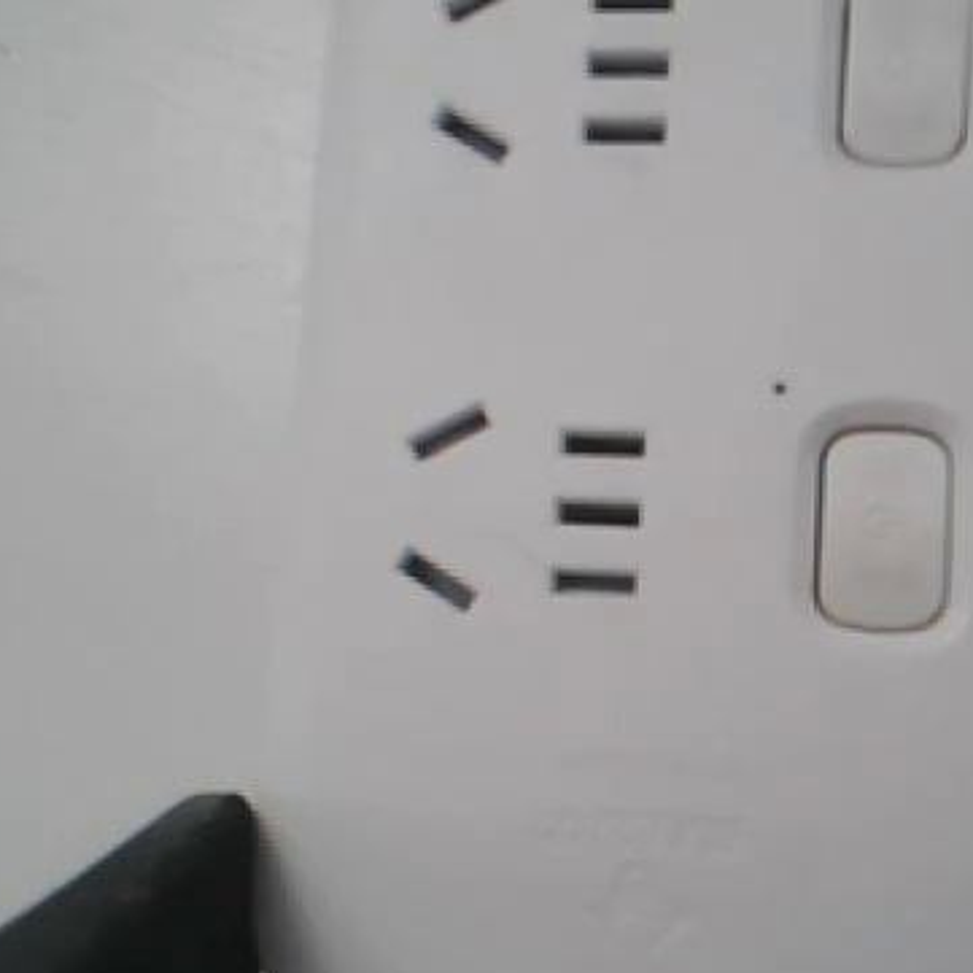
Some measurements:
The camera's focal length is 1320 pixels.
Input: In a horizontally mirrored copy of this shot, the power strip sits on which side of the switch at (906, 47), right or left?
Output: right
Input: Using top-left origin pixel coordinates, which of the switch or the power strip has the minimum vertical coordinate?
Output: the switch
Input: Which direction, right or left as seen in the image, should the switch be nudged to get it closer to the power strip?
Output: left
